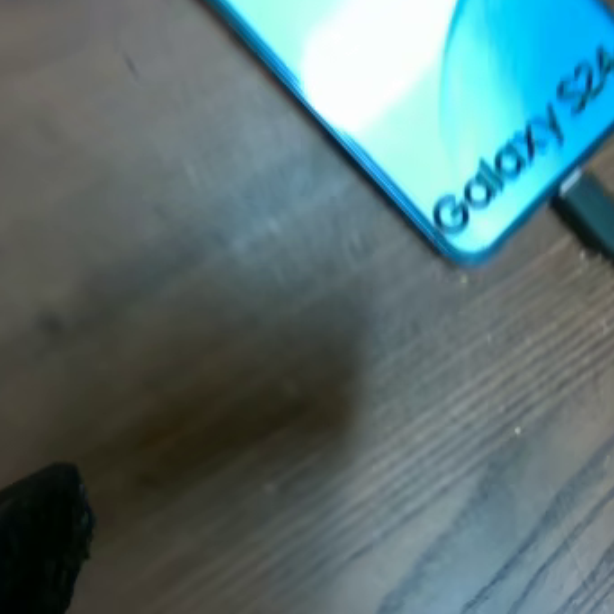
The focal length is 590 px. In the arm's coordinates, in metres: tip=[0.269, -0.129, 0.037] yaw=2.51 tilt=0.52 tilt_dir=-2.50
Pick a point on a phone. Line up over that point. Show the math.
Phone: at (467, 67)
Where the gripper would land: (336, 438)
Error right in the picture: about 0.029 m
Error up in the picture: about 0.089 m
Picture right, in the arm's axes = (cos(yaw), sin(yaw)) = (cos(2.51), sin(2.51)) = (-0.807, 0.590)
Picture up, in the arm's axes = (-sin(yaw), cos(yaw)) = (-0.590, -0.807)
Move = error right * picture right + error up * picture up = 0.029 * (-0.807, 0.590) + 0.089 * (-0.590, -0.807) = (-0.076, -0.055) m
Goal = tip + move = (0.269, -0.129) + (-0.076, -0.055) = (0.193, -0.184) m
Length of the move = sqrt((-0.076)^2 + (-0.055)^2) = 0.094 m
Lined up to begin with (within 0.02 m)? 0.094 >= 0.02, so no
